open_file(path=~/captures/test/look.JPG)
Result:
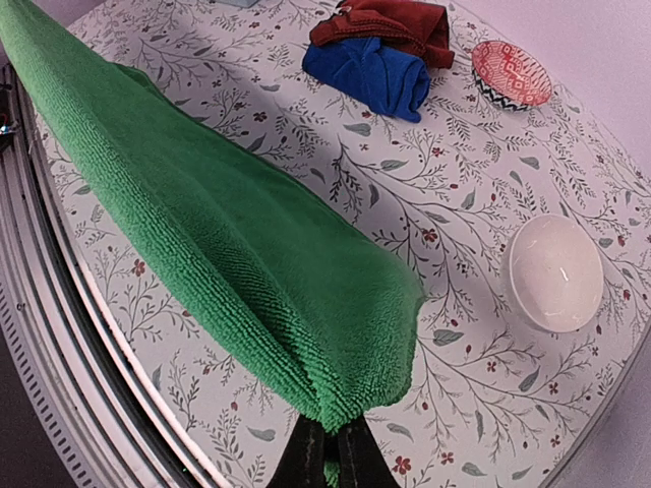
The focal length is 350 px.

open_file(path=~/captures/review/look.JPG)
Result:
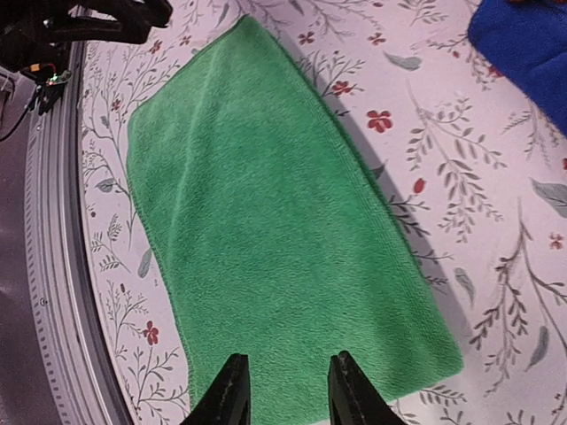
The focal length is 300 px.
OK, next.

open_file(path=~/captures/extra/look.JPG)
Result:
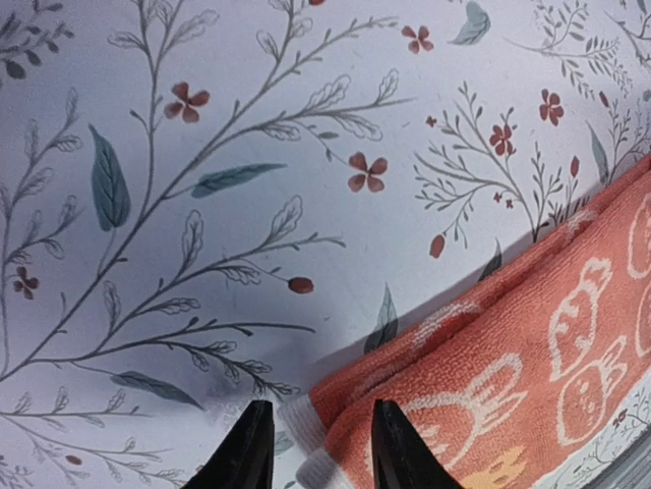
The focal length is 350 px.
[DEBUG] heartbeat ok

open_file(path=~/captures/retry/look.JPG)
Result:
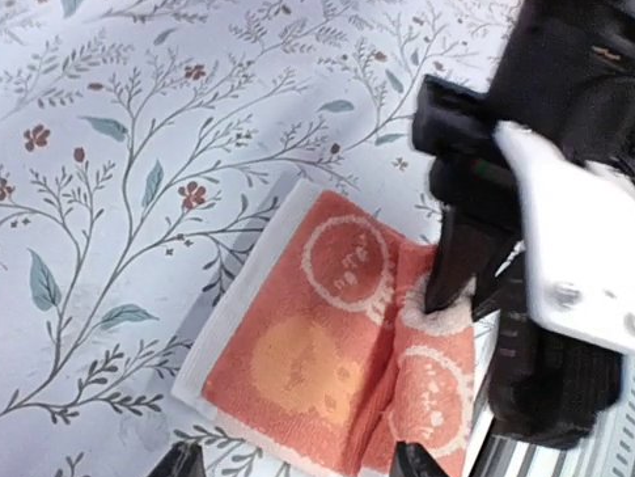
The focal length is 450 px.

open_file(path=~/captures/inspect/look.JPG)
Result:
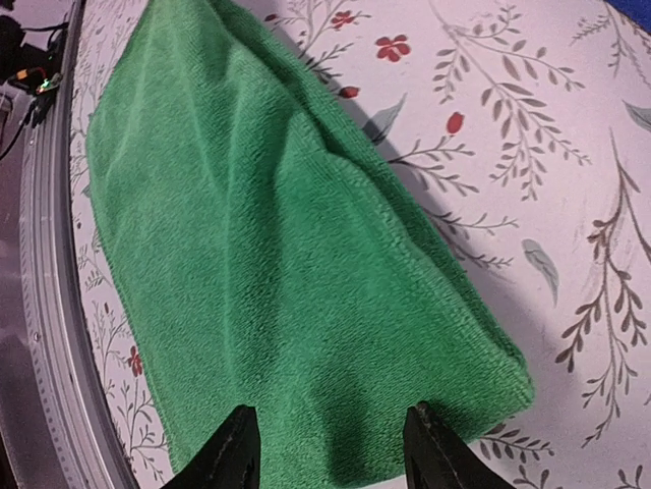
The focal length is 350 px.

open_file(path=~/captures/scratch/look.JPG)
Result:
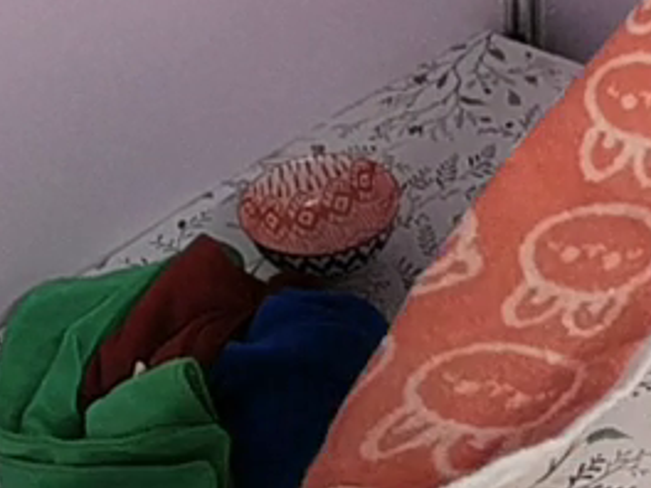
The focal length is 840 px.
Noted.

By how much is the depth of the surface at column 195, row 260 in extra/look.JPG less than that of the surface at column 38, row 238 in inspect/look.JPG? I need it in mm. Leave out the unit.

187

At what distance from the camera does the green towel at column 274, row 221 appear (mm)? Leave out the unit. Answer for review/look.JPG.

172

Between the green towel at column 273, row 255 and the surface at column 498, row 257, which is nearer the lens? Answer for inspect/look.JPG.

surface at column 498, row 257

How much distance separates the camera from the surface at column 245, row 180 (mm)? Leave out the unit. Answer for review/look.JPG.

184

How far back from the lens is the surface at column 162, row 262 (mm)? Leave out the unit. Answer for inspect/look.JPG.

161

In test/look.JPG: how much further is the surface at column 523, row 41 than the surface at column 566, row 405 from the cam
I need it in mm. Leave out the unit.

152

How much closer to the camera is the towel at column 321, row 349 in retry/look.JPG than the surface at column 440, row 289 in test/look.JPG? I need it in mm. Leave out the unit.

140

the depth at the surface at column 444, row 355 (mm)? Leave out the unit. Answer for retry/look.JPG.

187

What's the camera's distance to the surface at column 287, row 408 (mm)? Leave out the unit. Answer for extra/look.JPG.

115

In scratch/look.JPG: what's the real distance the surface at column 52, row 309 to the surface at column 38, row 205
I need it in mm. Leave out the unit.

87

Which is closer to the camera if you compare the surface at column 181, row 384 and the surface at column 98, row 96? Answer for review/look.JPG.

surface at column 181, row 384

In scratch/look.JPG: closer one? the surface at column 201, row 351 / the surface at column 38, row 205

surface at column 201, row 351

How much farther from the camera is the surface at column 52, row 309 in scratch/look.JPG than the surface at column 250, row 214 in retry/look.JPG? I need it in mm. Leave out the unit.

338

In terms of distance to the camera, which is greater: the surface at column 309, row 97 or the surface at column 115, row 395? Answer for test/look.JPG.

surface at column 309, row 97

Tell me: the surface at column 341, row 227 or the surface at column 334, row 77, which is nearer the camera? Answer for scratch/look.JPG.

surface at column 341, row 227

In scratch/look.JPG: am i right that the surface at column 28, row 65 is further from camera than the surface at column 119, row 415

yes

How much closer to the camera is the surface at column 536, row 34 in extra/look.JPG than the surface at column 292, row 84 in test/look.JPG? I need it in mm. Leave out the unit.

300

